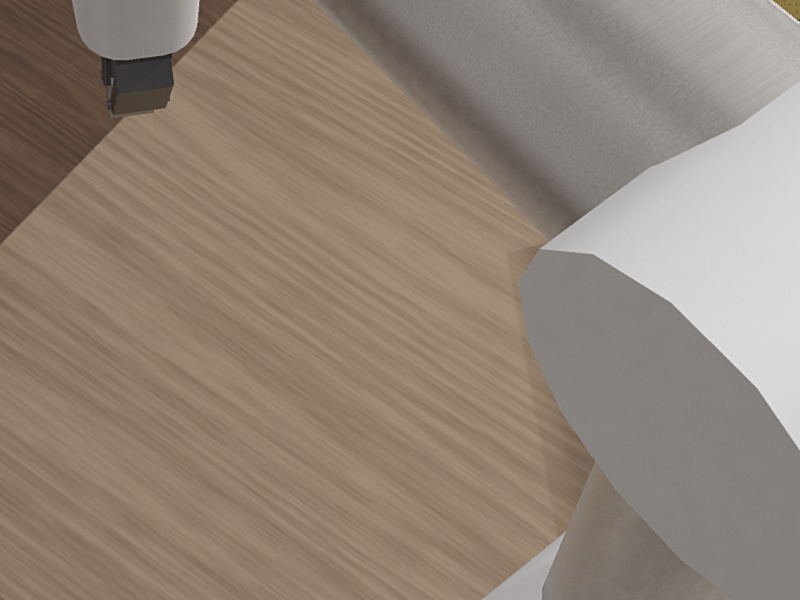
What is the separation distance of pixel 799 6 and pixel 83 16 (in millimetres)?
529

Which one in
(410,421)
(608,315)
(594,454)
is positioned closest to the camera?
(608,315)

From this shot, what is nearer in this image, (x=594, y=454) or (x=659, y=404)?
(x=659, y=404)

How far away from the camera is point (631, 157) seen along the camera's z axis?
34.2 cm

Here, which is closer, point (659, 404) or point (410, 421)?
point (659, 404)

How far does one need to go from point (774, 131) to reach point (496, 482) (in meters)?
0.58

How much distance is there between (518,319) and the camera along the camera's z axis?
36.77 inches

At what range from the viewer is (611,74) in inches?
13.72

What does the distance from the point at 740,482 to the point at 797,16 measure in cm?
75.5

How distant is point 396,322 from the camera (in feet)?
3.07

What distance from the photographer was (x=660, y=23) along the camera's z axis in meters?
0.35

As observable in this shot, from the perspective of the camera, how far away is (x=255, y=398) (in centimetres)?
91.4

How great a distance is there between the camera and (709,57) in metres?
0.34

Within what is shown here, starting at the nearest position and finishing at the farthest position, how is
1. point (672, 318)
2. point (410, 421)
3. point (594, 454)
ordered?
point (672, 318), point (594, 454), point (410, 421)

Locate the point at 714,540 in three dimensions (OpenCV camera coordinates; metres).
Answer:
(0.068, 0.052, 0.348)

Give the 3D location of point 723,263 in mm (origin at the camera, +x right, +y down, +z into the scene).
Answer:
(60, -7, 298)

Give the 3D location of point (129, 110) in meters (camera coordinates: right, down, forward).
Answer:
(-0.120, -0.084, 0.717)

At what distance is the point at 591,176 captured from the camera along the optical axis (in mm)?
350

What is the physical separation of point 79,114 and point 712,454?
1675 millimetres

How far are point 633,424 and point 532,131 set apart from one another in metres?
0.07

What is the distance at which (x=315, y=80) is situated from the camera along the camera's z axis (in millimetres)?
1014

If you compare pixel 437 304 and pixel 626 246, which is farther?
pixel 437 304

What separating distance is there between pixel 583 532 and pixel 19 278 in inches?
21.36
